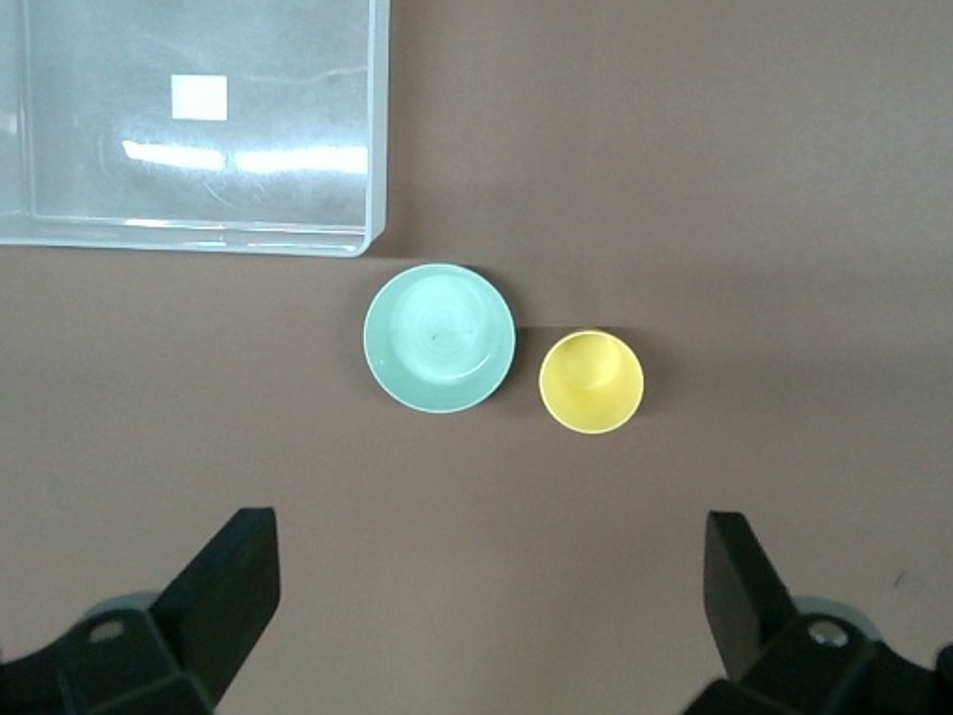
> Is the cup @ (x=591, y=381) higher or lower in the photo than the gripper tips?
higher
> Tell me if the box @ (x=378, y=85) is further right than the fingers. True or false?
false
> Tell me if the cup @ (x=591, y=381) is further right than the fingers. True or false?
true
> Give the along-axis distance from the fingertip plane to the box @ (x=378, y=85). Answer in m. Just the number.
0.390
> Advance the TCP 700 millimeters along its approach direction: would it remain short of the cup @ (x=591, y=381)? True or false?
false
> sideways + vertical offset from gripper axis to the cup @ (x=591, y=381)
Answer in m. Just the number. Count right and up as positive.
0.055, -0.060
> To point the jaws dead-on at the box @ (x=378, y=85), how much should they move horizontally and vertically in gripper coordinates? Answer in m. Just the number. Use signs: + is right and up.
-0.108, 0.173
